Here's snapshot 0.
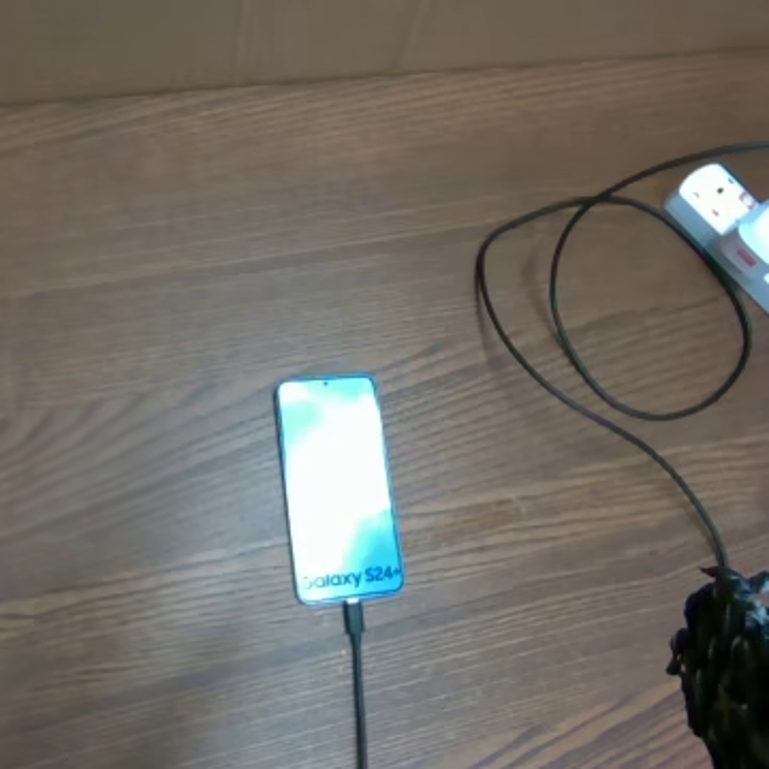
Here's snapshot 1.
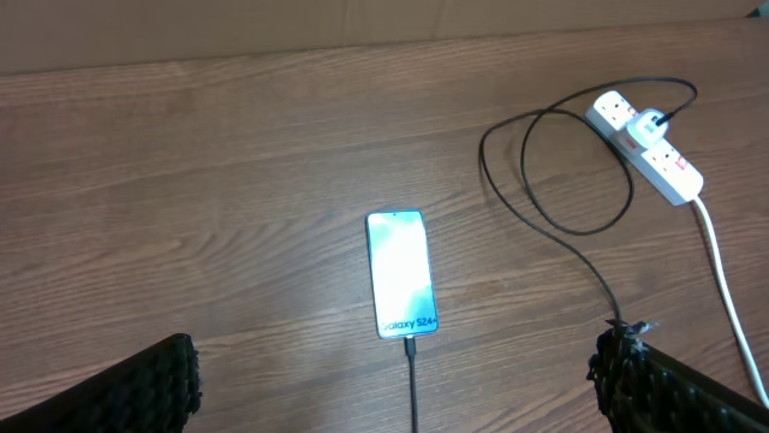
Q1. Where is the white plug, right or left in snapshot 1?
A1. right

